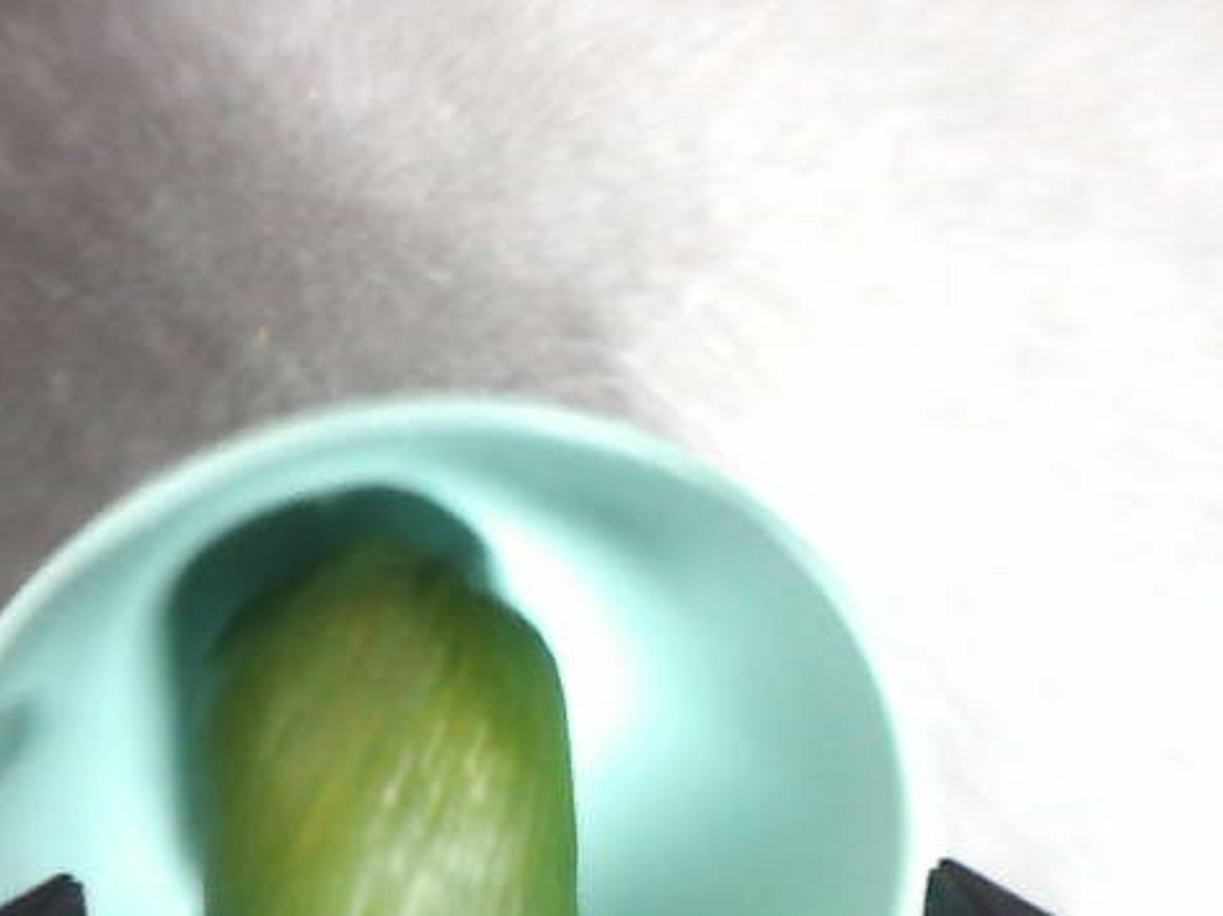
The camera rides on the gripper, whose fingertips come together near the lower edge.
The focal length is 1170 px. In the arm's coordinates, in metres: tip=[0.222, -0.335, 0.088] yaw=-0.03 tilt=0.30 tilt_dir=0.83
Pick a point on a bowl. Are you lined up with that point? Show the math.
Bowl: at (776, 847)
Going straight down, the gripper lands at: (485, 836)
Gap right in the picture ≈ 0.044 m
Gap up in the picture ≈ -0.010 m
Picture right, in the arm's axes = (cos(yaw), sin(yaw)) = (cos(-0.03), sin(-0.03)) = (1.000, -0.030)
Picture up, in the arm's axes = (-sin(yaw), cos(yaw)) = (0.030, 1.000)
Move = gap right × picture right + gap up × picture up = 0.044 × (1.000, -0.030) + (-0.010) × (0.030, 1.000) = (0.044, -0.011) m
New position = tip + move = (0.222, -0.335) + (0.044, -0.011) = (0.266, -0.346) m
Length of the move = √(0.044² + (-0.011)²) = 0.045 m
Lined up (within 0.02 m)? 0.045 ≥ 0.02, so no
